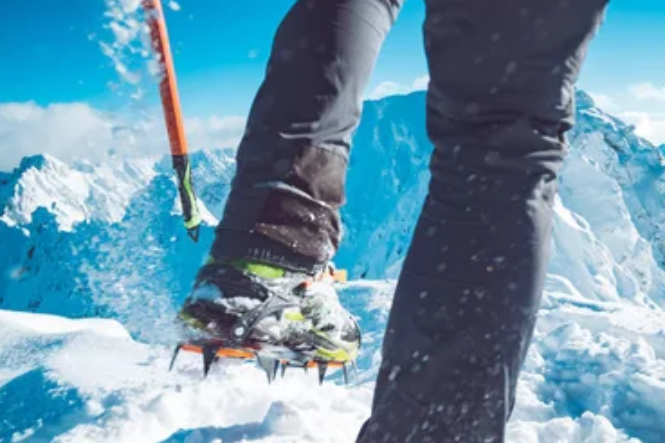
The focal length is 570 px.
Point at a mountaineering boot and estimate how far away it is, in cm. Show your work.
Position in the image: (271, 314)
Edge pixels: (188, 298), (359, 334)
Size in the image = √((359 − 188)² + (334 − 298)²) = 175 px
Real size ≈ 23.4 cm
Distance from the camera = focal length × real size ÷ size in the image = 570 × 23.4 ÷ 175 = 76.2 cm
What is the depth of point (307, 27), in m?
0.69
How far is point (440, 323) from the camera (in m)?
0.48
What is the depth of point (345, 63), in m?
0.71
